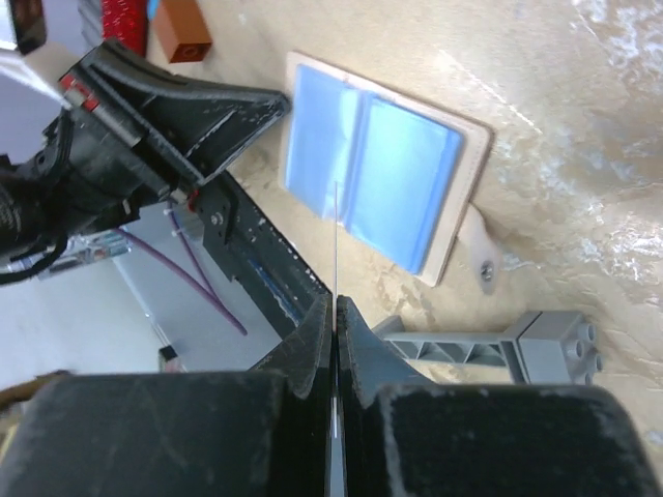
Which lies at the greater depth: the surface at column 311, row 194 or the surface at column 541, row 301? surface at column 311, row 194
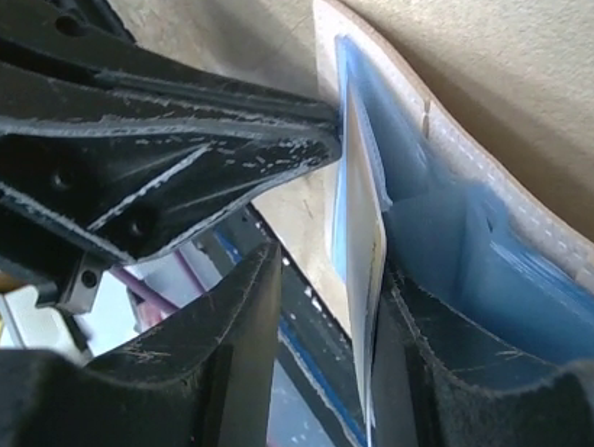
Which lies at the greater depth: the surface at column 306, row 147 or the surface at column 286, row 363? surface at column 286, row 363
